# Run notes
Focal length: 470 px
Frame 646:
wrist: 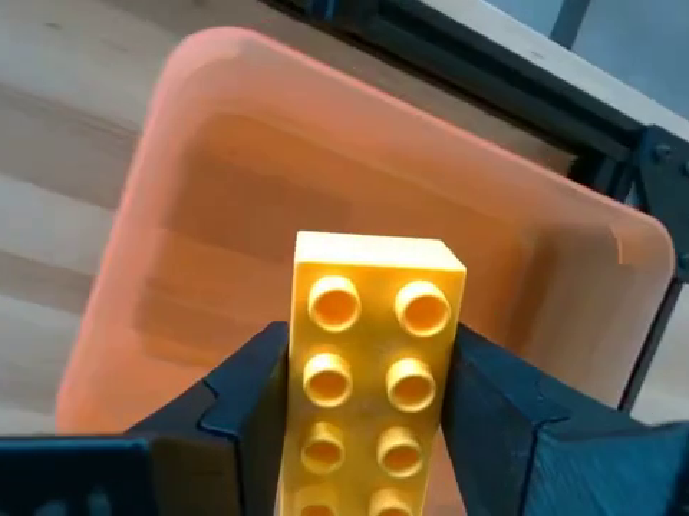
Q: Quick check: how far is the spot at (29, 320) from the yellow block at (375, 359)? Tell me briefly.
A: 154 millimetres or so.
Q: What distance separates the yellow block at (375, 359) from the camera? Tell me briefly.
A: 90 millimetres.
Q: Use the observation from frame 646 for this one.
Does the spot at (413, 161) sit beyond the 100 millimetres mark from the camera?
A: Yes.
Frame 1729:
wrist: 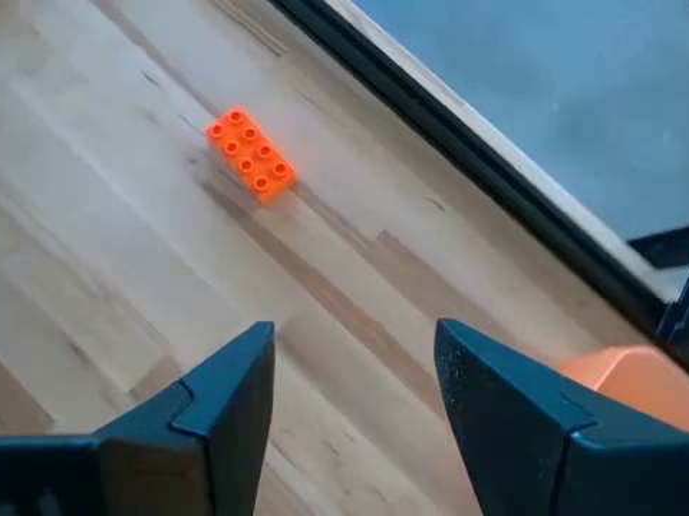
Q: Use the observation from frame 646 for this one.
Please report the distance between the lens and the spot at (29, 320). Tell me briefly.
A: Around 174 millimetres.
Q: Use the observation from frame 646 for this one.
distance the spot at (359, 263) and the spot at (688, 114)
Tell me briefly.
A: 1667 millimetres
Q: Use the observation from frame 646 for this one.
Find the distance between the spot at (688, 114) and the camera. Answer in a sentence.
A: That's 1376 millimetres.
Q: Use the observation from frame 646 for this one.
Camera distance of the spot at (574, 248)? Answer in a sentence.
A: That's 214 millimetres.
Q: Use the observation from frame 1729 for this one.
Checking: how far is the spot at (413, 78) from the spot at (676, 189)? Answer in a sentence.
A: My estimate is 1220 millimetres.
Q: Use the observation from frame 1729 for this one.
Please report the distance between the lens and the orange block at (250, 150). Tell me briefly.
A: Estimated at 314 millimetres.
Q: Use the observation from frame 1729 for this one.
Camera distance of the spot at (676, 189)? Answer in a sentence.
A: The depth is 1253 millimetres.
